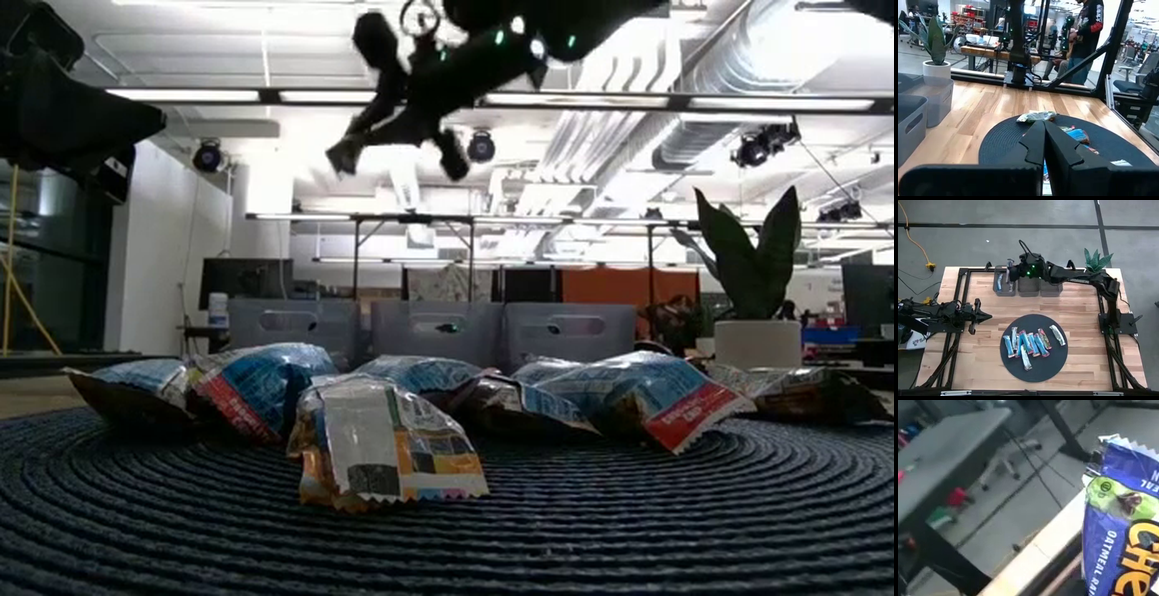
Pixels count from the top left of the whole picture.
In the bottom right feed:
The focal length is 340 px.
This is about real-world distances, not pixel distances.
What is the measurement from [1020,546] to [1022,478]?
0.896 metres

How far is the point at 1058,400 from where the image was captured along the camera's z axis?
3528 mm

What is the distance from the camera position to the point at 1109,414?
2847mm

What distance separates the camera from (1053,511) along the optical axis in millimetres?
2339

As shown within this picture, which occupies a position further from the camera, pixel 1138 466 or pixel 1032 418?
pixel 1032 418

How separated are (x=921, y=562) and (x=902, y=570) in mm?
234

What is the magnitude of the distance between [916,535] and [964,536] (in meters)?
2.151

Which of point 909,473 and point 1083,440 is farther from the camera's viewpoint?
point 1083,440

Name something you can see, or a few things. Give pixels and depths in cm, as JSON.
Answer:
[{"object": "blue Chewy bar", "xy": [1134, 554], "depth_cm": 7.9}]

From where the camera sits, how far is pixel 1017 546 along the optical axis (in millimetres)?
2281

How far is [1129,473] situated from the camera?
0.290 feet

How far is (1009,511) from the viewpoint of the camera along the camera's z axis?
8.956ft

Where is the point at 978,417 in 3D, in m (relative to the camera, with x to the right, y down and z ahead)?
(-0.135, -0.224, 1.005)

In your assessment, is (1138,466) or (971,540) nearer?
(1138,466)

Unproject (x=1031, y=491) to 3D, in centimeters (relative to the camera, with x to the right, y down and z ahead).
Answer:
(3.4, -4.9, 275.2)

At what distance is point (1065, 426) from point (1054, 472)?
376 mm

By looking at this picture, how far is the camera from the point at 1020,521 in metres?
2.532

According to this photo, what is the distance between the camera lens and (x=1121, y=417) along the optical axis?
106.21 inches
